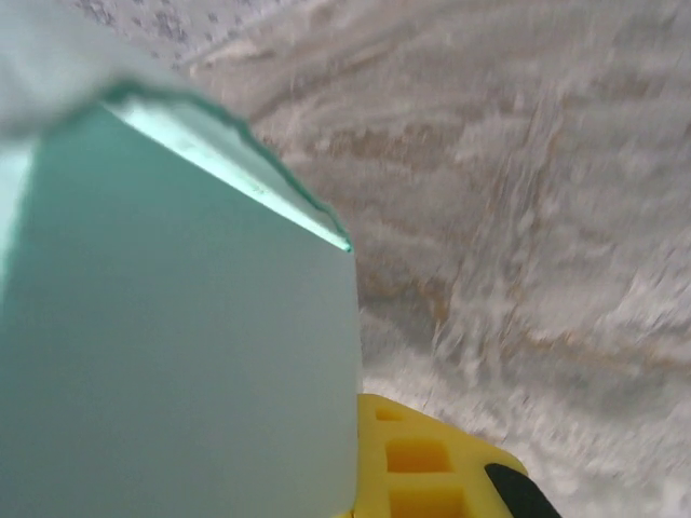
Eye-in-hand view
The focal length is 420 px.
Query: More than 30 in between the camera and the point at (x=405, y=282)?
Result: no
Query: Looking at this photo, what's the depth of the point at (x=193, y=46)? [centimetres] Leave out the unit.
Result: 56
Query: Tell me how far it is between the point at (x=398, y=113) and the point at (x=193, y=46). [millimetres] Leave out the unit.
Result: 370
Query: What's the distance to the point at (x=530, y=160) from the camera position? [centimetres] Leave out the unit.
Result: 28
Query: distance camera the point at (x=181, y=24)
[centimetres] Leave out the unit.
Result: 53
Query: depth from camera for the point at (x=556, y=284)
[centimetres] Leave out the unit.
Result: 25
